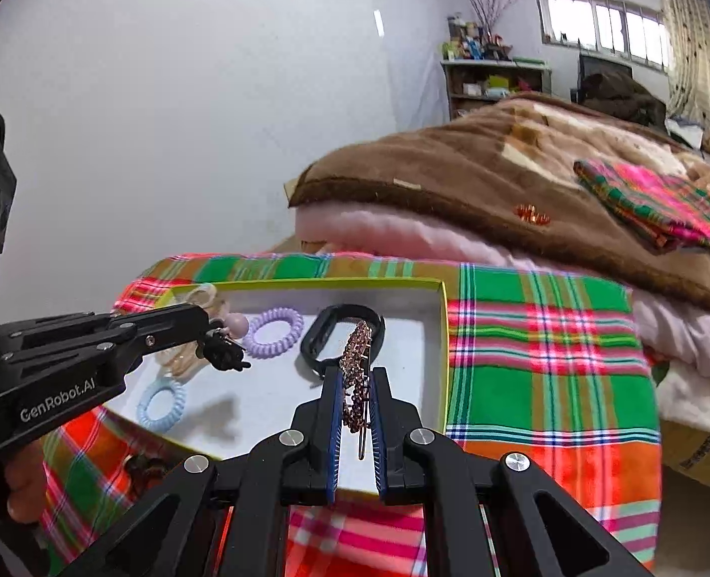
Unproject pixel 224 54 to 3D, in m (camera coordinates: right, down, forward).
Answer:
(-0.430, -0.789, 0.742)

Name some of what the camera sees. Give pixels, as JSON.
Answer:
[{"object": "sparkly rhinestone hair clip", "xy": [356, 365]}, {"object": "pink bead", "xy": [237, 324]}]

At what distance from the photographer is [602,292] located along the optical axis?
21.4cm

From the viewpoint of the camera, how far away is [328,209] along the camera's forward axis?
1.488ft

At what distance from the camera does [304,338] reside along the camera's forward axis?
21.9cm

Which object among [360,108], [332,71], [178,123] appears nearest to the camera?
[178,123]

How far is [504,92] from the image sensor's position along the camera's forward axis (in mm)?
1592

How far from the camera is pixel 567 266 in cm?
30.3

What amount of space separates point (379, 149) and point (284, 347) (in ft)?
1.261

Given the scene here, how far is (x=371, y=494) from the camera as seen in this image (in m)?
0.122

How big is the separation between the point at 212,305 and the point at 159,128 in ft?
2.666

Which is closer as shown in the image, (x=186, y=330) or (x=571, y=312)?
(x=186, y=330)

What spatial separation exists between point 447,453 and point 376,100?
163.2 centimetres

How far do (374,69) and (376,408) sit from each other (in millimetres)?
1638

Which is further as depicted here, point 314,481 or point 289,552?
point 289,552

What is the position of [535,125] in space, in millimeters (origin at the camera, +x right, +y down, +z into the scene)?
(461, -422, 612)

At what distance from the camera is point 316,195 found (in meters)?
0.466

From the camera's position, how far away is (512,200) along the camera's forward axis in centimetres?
40.6
